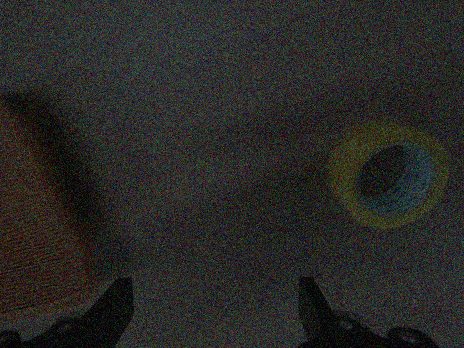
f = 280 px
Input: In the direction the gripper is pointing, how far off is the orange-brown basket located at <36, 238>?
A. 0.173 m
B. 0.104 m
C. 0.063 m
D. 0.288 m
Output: A
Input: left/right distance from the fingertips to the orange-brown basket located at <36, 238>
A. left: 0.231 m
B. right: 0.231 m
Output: A
